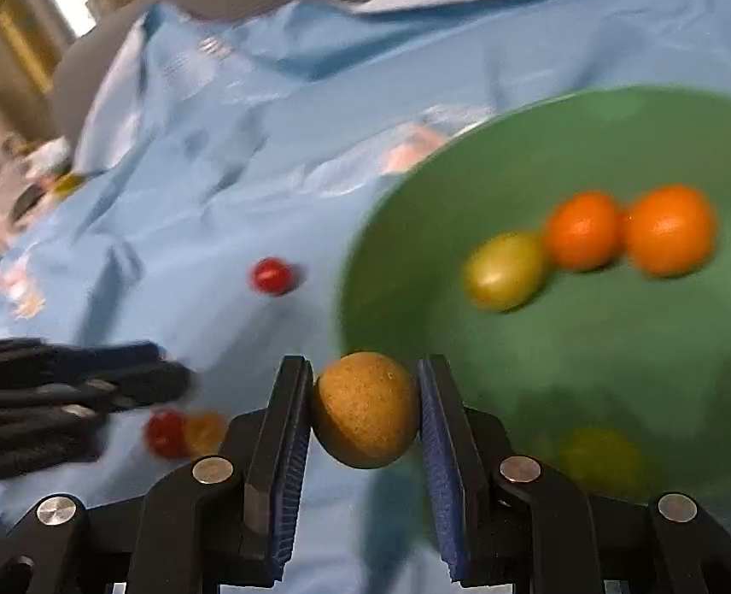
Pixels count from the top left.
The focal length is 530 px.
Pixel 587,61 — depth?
0.341 meters
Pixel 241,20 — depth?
0.562 meters
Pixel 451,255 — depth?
0.256 meters
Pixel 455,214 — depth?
0.251 meters
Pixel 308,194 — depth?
0.381 meters
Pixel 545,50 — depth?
0.407 meters
